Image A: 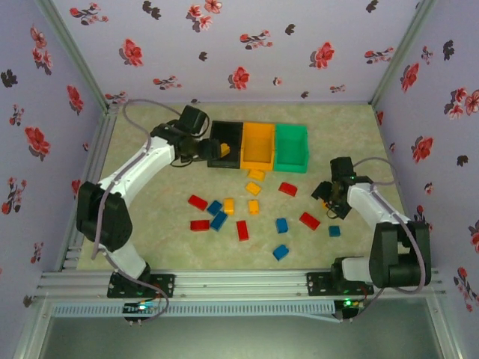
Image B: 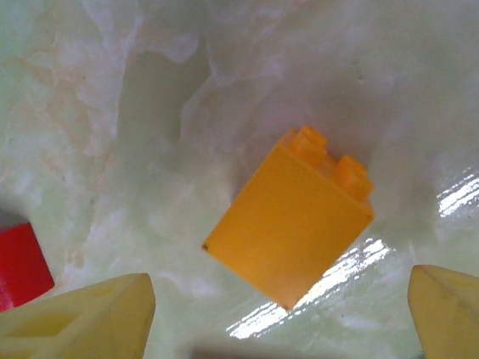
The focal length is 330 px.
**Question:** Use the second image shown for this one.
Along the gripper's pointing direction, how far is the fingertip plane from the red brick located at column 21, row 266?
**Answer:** 3.7 cm

